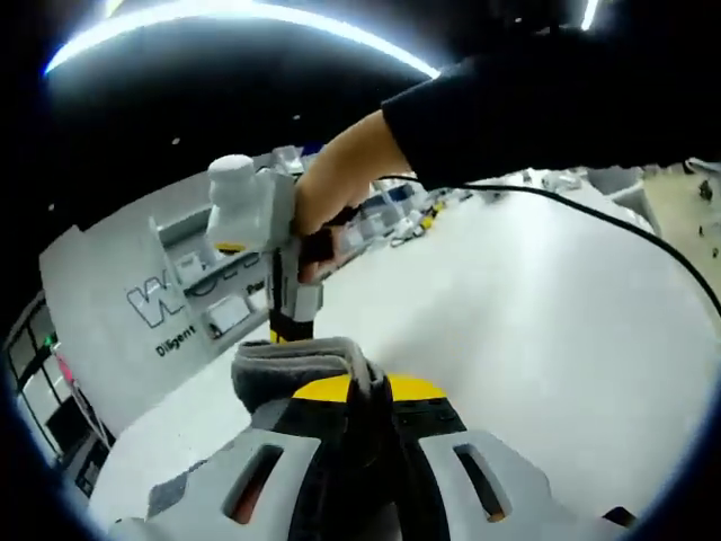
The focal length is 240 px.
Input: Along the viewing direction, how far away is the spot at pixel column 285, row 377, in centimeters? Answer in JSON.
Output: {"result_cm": 13.6}
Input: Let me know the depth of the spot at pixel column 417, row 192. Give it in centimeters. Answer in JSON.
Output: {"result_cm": 461.6}
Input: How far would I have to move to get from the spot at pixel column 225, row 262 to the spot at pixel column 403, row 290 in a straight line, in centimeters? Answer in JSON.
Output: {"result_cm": 184.9}
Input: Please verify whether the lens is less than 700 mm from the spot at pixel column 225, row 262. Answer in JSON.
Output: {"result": false}
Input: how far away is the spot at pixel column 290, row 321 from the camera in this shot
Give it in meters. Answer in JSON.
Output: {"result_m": 0.190}
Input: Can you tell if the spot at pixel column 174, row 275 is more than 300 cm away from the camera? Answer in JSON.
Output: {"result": false}
